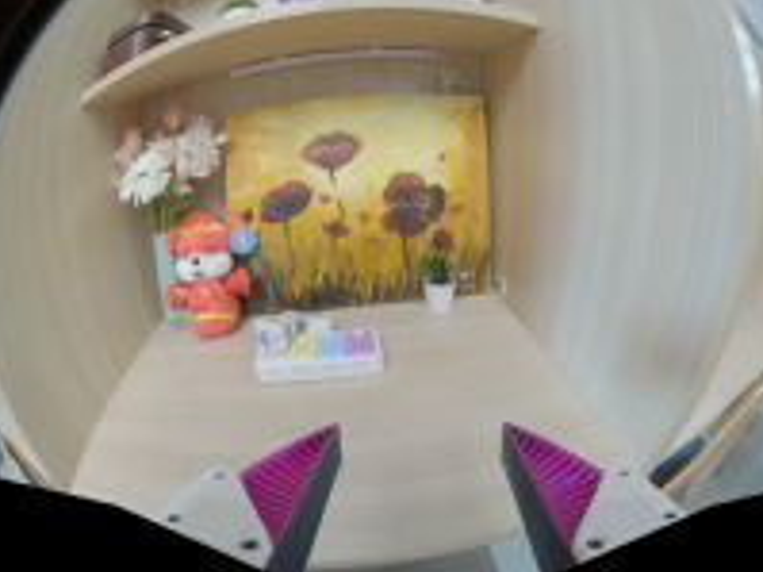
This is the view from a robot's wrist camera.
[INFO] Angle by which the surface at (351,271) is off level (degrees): 79
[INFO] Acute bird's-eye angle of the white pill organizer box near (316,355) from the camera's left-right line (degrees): 5
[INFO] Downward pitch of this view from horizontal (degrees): 25
